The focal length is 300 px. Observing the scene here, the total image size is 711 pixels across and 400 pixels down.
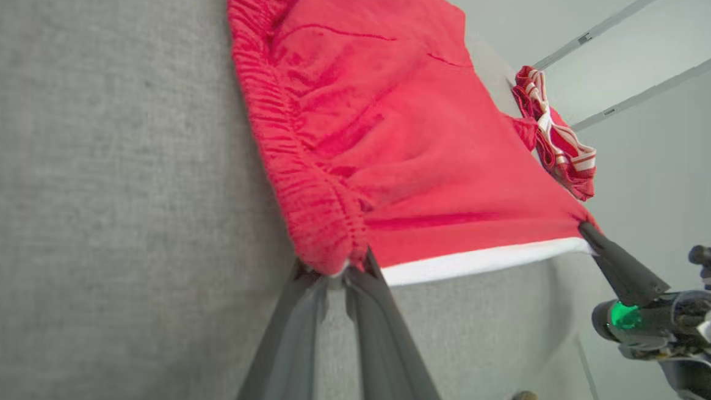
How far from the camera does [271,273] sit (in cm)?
10.7

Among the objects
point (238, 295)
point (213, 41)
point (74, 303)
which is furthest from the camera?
point (213, 41)

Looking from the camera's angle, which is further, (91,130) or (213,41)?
(213,41)

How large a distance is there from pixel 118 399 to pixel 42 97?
0.084 m

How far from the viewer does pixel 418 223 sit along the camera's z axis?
0.160m

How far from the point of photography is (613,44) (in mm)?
1063

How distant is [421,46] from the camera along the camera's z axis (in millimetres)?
219

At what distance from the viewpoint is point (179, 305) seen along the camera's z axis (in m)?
0.085

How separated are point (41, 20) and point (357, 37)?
134 mm

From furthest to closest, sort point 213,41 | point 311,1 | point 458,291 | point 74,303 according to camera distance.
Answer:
point 458,291 > point 311,1 > point 213,41 > point 74,303

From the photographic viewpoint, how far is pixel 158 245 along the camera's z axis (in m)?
0.085

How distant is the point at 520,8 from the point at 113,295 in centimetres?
112.6

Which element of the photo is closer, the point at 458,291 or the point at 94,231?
the point at 94,231

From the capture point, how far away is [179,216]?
0.297 feet

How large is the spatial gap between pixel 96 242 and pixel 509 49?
123.3 cm

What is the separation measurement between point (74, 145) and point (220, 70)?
5.8 centimetres

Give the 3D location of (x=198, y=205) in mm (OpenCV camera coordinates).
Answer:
(-51, 2, 95)

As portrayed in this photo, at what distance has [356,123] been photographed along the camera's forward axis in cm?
14.8

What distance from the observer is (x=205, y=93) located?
10.8 cm

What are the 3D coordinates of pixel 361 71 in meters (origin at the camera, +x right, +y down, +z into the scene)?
(0.003, -0.070, 0.164)

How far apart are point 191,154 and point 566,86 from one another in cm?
148.3

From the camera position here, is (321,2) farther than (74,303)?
Yes

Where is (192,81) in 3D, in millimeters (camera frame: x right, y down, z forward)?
(-59, -43, 106)
